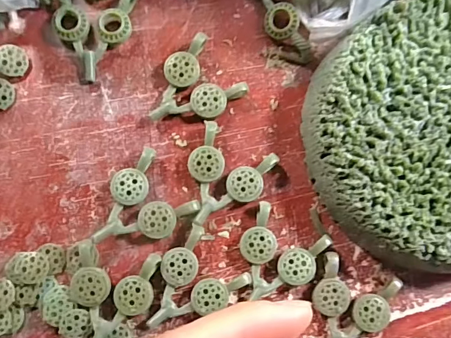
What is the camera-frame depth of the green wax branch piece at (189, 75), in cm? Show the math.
Edge pixels: (149, 117), (248, 86)
Physical span across the view ≈ 4.1 cm
Span in the image = √((248 - 149)² + (117 - 86)²) = 104 px
Focal length ≈ 410 px
Distance from the camera = focal length × physical span / span in the image = 410 × 4.1 / 104 = 16.2 cm
